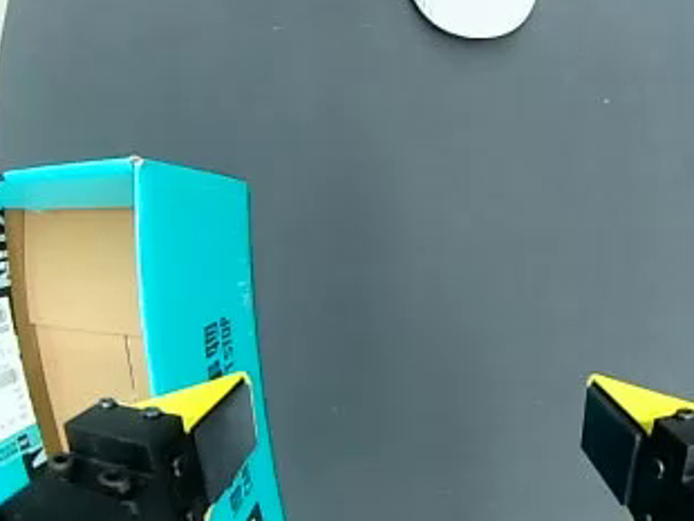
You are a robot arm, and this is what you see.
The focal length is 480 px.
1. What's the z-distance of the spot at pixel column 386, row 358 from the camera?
That's 32.2cm.
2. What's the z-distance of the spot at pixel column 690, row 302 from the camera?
That's 28.8cm.
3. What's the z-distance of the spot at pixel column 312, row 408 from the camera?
That's 33.4cm.
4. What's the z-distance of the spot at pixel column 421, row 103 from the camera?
That's 30.1cm.
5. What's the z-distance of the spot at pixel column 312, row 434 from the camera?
That's 33.6cm.
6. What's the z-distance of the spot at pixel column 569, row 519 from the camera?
That's 31.7cm.
